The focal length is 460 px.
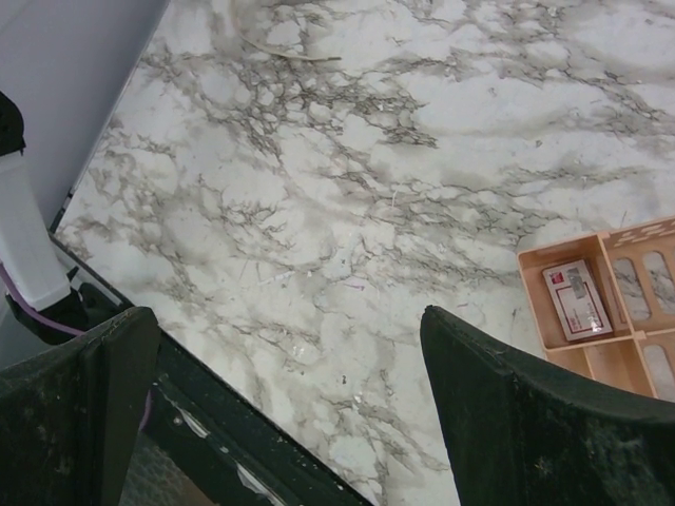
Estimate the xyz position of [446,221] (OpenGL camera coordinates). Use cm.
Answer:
(11.9, 3.4, -51.3)

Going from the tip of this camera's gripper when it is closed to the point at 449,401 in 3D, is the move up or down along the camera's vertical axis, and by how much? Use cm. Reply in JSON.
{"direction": "down", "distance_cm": 1.9}

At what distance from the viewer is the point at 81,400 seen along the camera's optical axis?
0.094m

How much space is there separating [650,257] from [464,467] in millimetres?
414

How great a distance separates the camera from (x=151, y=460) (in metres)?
0.604

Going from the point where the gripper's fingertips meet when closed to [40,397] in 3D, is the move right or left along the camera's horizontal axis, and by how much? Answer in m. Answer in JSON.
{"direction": "left", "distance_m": 0.038}

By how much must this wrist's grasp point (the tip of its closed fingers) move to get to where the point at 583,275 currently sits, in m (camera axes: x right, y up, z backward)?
(0.243, -0.001, -0.290)

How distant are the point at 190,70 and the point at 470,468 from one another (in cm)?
74.2

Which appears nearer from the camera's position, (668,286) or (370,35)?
(668,286)

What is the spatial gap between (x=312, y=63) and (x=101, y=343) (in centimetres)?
58.9

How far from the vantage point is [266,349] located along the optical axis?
1.870 ft

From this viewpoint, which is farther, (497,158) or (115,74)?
(115,74)

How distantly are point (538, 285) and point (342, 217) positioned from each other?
0.229 metres

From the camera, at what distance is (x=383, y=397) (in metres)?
0.505

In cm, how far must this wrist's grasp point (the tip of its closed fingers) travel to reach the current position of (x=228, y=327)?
47.3

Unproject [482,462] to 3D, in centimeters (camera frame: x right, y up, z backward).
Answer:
(3.1, -4.4, -9.9)

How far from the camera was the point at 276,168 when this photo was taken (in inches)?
24.15

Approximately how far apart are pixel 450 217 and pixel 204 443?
0.416 meters

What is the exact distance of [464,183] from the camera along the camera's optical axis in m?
0.514

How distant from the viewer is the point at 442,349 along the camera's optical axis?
127 mm

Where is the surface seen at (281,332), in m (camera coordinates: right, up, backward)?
(-0.071, -0.099, -0.566)

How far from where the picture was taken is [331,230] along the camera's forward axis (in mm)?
565

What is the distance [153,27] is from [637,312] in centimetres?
81.5

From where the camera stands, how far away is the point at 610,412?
2.49 inches

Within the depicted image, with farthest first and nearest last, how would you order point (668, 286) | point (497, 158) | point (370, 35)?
1. point (370, 35)
2. point (497, 158)
3. point (668, 286)

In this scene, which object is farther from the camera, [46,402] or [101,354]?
[101,354]

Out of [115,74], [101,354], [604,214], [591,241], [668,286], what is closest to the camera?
[101,354]
